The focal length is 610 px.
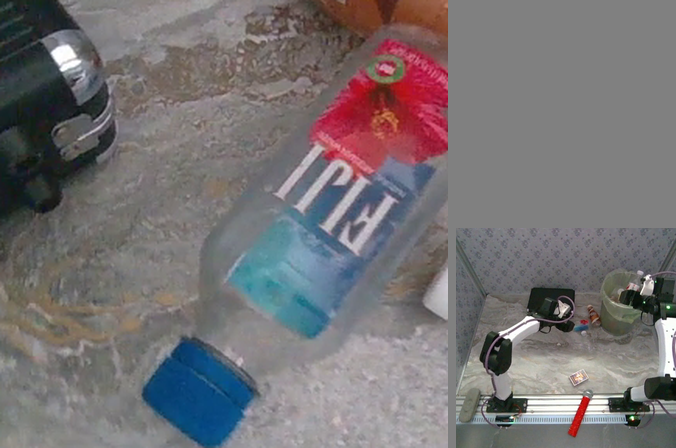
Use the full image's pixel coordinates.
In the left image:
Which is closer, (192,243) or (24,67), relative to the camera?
(24,67)

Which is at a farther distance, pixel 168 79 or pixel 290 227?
pixel 168 79

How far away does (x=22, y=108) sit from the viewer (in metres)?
0.183

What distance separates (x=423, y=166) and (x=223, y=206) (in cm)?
8.1

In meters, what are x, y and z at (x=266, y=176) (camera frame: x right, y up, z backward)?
(0.014, 0.015, -0.193)

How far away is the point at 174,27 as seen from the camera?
0.882 feet

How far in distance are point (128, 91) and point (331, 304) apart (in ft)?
0.419

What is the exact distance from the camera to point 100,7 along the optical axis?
27.0cm

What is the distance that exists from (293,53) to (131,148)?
8.2 cm

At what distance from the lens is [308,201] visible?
0.610 feet

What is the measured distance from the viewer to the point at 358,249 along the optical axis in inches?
7.20

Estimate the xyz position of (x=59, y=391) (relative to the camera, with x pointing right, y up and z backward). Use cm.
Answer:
(-5.6, -5.8, -21.4)

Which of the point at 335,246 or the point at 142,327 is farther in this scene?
the point at 142,327

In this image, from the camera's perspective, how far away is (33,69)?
0.599 feet

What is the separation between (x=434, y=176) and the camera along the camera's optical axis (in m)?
0.195

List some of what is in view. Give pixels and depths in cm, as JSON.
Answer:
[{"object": "blue cap", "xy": [201, 388], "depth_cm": 17.7}]

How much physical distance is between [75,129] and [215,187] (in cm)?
6.2

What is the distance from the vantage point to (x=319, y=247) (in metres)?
0.182
